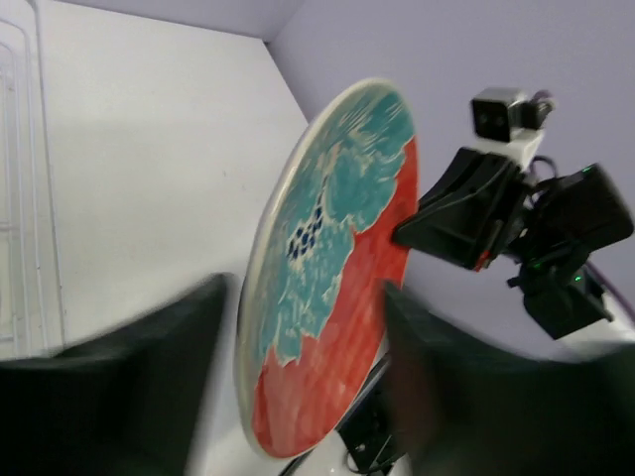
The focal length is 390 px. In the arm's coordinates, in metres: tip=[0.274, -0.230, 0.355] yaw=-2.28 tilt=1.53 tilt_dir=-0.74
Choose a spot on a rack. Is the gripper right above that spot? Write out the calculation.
Rack: pixel (32, 307)
Spot straight below the gripper: (267, 304)
Gap right in the picture ≈ -0.062 m
Gap up in the picture ≈ 0.092 m
Picture right, in the arm's axes = (cos(yaw), sin(yaw)) = (cos(-2.28), sin(-2.28)) = (-0.651, -0.759)
Picture up, in the arm's axes = (-sin(yaw), cos(yaw)) = (0.759, -0.651)
Move = gap right * picture right + gap up * picture up = -0.062 * (-0.651, -0.759) + 0.092 * (0.759, -0.651) = (0.110, -0.013) m
Goal = tip + move = (0.274, -0.230) + (0.110, -0.013) = (0.384, -0.243) m
Length of the move = sqrt(0.110^2 + (-0.013)^2) = 0.111 m
Lined up (within 0.02 m)? 0.111 >= 0.02, so no
